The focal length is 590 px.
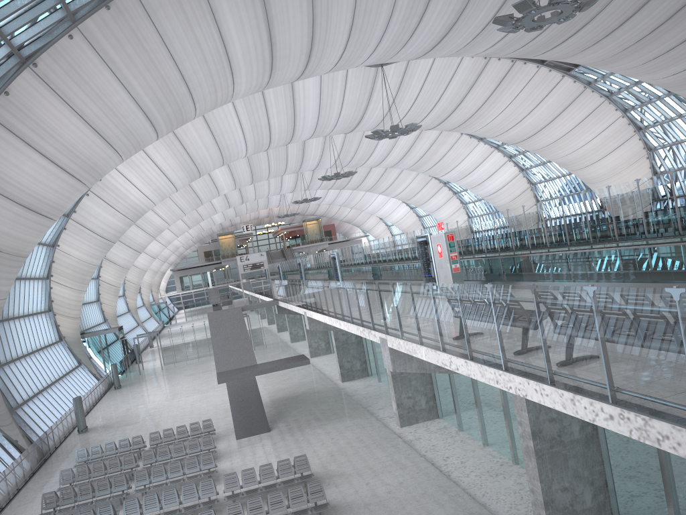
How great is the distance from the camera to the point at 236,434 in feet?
80.8

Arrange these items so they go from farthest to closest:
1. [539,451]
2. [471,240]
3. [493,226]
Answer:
[471,240] > [493,226] > [539,451]

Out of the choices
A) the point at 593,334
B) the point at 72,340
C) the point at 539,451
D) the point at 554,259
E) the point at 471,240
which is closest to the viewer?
the point at 593,334

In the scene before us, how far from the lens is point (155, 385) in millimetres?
41336

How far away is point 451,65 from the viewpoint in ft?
142

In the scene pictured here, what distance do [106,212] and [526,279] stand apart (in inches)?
1331

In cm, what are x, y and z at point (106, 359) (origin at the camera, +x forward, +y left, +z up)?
(4770, 1901, -820)

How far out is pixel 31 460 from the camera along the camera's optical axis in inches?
987

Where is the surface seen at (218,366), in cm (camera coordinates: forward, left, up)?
(2443, 514, -448)

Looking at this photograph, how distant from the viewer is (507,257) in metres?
16.1

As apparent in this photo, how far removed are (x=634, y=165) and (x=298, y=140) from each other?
29.1m

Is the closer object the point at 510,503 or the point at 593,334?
the point at 593,334

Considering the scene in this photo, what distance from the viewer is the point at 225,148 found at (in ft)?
145

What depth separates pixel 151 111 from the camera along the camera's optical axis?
2595 cm

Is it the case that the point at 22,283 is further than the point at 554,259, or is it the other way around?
the point at 22,283

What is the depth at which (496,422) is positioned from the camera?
58.5 feet

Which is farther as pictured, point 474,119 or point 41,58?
point 474,119

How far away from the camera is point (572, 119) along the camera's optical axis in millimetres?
49208

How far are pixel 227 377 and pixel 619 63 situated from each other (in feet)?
98.9

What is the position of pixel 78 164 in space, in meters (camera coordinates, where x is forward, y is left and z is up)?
(25.44, 11.35, 3.97)

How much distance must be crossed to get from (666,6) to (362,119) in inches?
901

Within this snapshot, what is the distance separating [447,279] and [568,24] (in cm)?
2117

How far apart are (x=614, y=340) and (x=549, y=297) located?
0.94 meters
